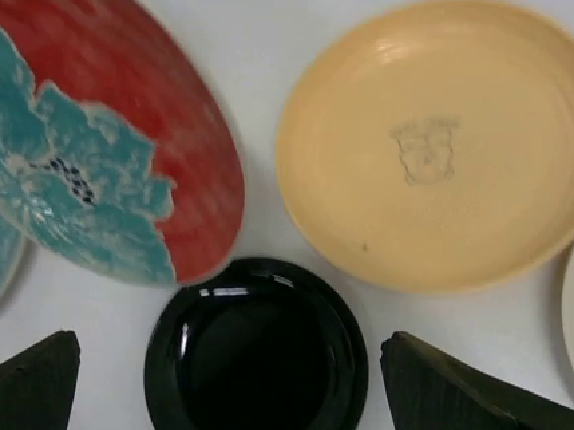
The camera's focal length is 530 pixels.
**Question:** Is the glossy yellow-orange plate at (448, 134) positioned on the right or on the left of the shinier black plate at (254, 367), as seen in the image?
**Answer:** Right.

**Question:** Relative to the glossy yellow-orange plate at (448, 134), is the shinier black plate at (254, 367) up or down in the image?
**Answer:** Down.

